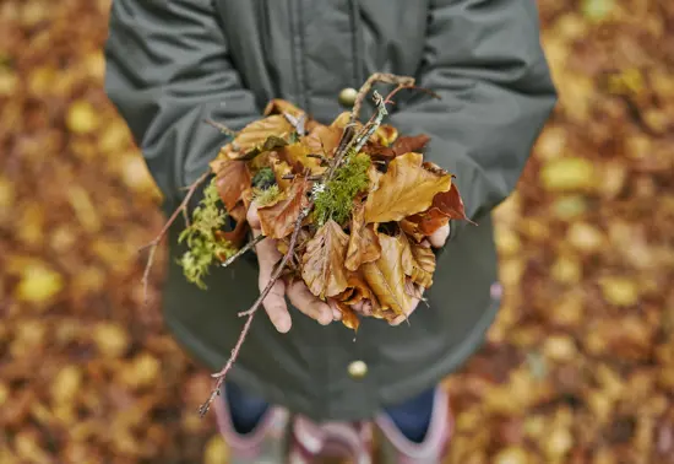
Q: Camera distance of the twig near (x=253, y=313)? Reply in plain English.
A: The twig near (x=253, y=313) appears at a camera distance of 0.70 m.
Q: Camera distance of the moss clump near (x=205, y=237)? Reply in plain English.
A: The moss clump near (x=205, y=237) appears at a camera distance of 0.85 m.
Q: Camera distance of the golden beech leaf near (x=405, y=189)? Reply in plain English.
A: The golden beech leaf near (x=405, y=189) appears at a camera distance of 0.72 m.
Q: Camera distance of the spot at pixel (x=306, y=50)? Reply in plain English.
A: The spot at pixel (x=306, y=50) appears at a camera distance of 0.89 m.
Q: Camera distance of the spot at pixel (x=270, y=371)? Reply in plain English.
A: The spot at pixel (x=270, y=371) appears at a camera distance of 1.03 m.
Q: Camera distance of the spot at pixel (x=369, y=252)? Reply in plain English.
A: The spot at pixel (x=369, y=252) appears at a camera distance of 0.71 m.
